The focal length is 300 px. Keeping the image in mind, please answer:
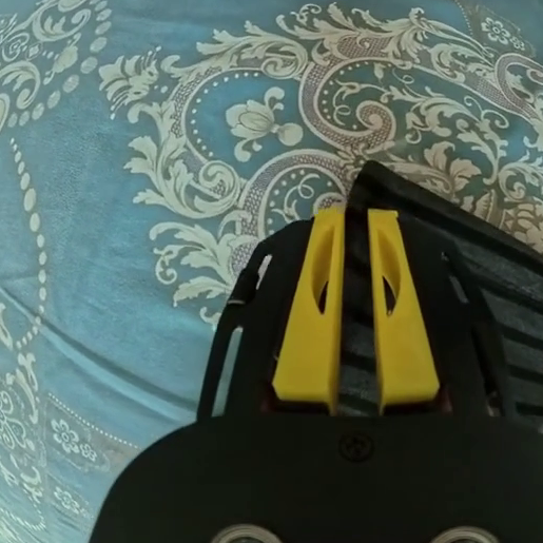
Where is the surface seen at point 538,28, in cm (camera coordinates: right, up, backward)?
(47.8, 45.8, -27.3)

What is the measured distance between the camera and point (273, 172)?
0.327 m

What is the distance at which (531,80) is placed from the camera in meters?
0.284

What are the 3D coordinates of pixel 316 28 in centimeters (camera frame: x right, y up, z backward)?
(4.1, 32.3, -31.3)

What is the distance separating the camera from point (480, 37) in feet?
0.954

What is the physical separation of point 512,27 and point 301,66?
416 mm

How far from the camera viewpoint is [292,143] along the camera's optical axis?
0.324 meters

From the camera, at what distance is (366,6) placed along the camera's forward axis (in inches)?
12.03

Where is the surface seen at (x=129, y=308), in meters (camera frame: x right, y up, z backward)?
(-0.173, -0.047, -0.348)

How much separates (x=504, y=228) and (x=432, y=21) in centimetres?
34.0

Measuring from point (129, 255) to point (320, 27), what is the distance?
15.03 inches

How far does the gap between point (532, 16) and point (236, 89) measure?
0.600 meters

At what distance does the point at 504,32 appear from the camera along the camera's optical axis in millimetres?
284

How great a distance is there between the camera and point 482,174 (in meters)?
0.302

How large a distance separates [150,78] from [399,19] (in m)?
0.366

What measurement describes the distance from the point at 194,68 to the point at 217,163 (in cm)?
14.1

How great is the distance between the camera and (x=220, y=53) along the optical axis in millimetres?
324

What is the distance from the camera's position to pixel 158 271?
343 millimetres
